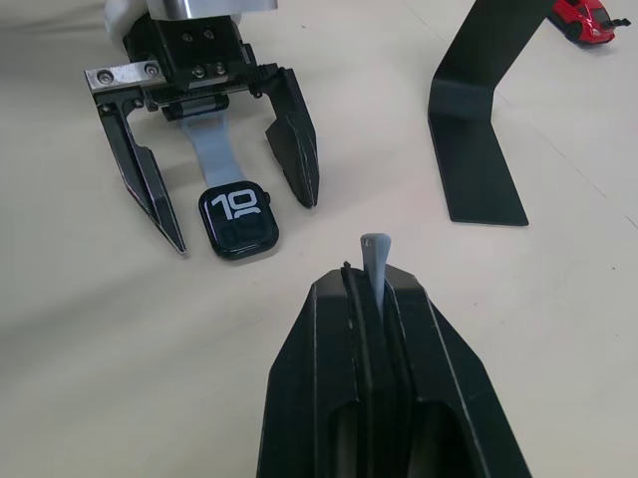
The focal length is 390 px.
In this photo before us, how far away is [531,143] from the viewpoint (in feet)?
0.96

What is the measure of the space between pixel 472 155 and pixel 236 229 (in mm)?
173

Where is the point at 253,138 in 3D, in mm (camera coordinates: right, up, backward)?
(-40, 58, -233)

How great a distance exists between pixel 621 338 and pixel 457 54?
20.0 cm

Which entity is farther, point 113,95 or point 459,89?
point 459,89

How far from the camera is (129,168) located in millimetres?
174

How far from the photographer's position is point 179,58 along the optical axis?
0.584 ft

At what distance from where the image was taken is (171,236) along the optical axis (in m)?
0.18

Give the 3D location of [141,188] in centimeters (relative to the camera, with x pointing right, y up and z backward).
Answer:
(-8.1, 2.2, -17.6)

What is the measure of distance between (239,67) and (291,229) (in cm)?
8.6

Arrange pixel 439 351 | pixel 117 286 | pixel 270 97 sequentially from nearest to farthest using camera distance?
pixel 439 351
pixel 117 286
pixel 270 97

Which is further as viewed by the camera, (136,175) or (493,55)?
(493,55)

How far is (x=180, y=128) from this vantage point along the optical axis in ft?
0.74

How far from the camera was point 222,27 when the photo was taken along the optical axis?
0.620ft

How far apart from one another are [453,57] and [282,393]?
26.7cm

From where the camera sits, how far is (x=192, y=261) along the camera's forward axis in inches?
7.30

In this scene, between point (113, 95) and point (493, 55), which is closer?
point (113, 95)

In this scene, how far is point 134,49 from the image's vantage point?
0.617ft

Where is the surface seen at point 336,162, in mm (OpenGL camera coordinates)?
(9, 45, -237)

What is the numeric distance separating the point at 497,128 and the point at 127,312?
0.28 m

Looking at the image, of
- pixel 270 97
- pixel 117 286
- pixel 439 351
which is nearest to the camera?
pixel 439 351

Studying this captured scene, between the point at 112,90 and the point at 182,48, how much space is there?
1.45 inches

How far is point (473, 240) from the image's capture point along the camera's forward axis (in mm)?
231
